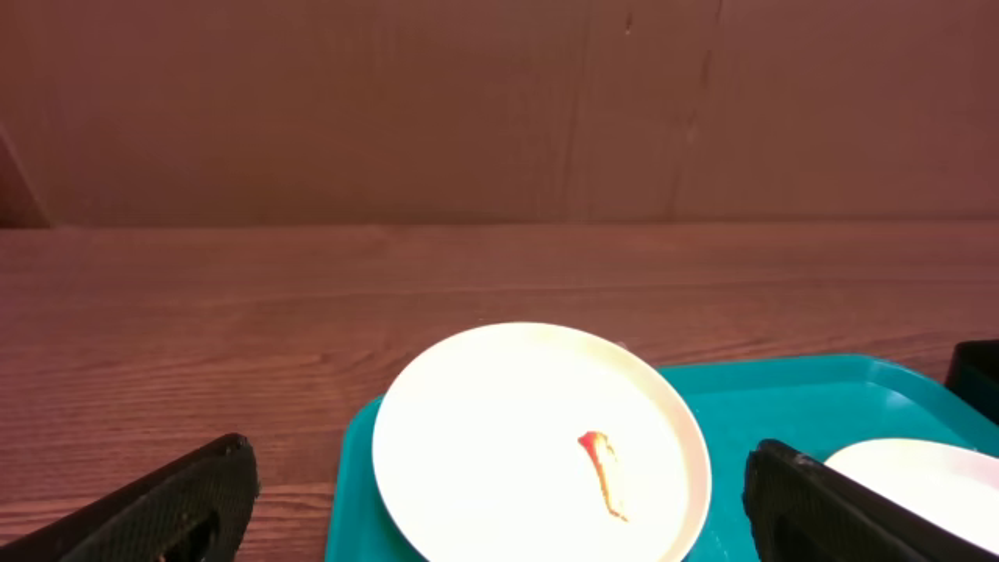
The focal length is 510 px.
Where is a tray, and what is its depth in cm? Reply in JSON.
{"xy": [820, 403], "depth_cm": 35.8}
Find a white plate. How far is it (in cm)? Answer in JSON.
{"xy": [494, 400], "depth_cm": 32.6}
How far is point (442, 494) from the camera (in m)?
0.270
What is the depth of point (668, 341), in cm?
41.9
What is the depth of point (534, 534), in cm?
26.0
